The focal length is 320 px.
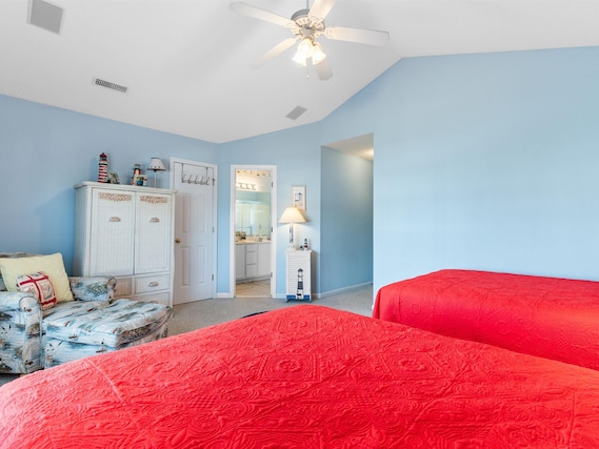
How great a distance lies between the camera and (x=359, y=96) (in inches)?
174

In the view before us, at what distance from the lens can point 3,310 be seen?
2341mm

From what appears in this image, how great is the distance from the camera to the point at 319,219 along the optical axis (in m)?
4.94

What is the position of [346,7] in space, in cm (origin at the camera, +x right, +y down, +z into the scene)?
(44, -200, 294)

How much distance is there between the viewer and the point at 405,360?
1.07 meters

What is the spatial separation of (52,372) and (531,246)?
11.4ft

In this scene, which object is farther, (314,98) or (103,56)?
(314,98)

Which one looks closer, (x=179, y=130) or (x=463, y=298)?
(x=463, y=298)

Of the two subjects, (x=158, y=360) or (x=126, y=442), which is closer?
(x=126, y=442)

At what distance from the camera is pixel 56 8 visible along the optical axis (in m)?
2.45

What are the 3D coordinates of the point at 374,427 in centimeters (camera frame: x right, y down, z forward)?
(17, 45, 71)

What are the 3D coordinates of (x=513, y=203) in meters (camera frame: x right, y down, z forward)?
(2.05, -0.20, 3.02)

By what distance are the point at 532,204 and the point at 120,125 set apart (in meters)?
4.63

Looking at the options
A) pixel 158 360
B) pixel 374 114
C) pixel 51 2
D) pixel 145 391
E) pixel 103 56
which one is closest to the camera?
pixel 145 391

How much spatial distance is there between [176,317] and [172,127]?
2.50 metres

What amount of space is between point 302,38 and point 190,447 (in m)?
2.49

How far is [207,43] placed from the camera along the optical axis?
3035mm

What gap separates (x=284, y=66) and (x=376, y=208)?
80.3 inches

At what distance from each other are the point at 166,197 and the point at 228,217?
1201 mm

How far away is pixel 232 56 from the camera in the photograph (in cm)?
328

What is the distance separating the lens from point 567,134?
8.98 feet

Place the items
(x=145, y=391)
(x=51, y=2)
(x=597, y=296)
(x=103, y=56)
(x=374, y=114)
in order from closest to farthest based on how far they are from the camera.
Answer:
(x=145, y=391) → (x=597, y=296) → (x=51, y=2) → (x=103, y=56) → (x=374, y=114)

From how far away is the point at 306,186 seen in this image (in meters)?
5.02
